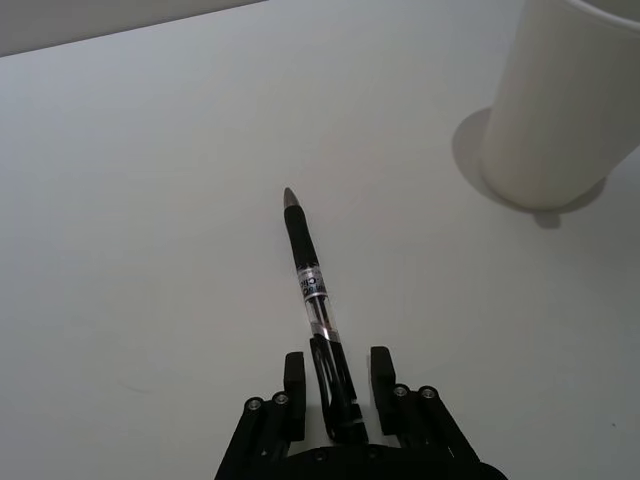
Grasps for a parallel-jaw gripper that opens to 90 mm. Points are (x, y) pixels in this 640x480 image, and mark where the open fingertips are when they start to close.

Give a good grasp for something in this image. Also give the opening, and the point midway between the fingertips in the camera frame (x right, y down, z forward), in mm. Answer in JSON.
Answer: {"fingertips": [[272, 269], [338, 257]], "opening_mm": 34, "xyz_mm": [-8, 15, 200]}

